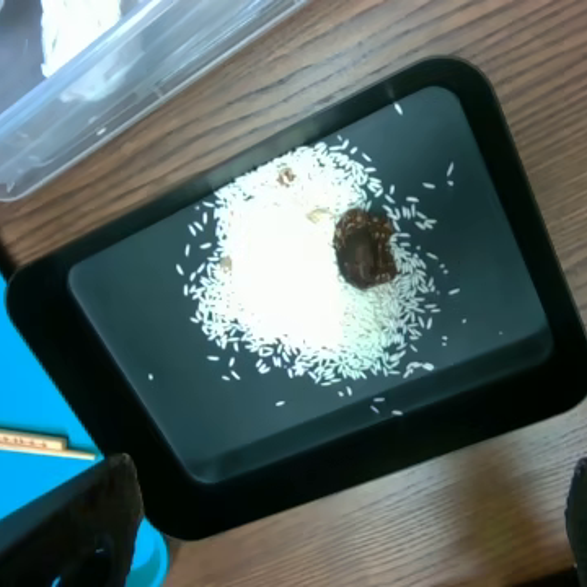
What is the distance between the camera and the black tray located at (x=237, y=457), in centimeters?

34.5

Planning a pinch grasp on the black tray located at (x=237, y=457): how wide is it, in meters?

0.196

